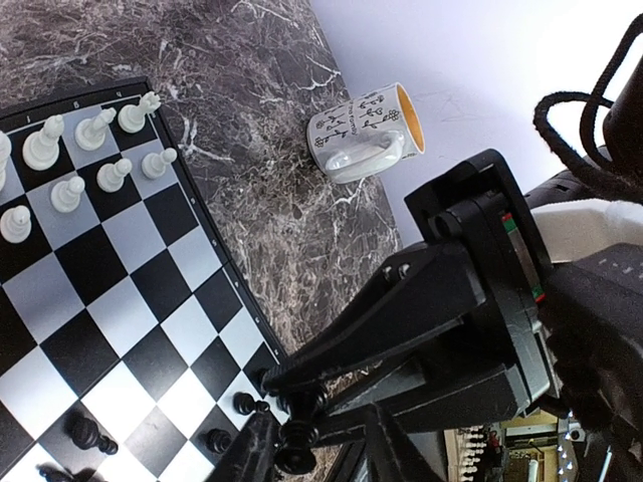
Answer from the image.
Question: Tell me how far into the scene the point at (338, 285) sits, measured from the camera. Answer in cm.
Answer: Approximately 39.0 centimetres.

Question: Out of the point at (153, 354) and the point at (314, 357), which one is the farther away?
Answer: The point at (153, 354).

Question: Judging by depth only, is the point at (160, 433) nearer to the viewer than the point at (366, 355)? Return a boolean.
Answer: False

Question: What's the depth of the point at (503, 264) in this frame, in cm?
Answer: Approximately 9.0 centimetres.

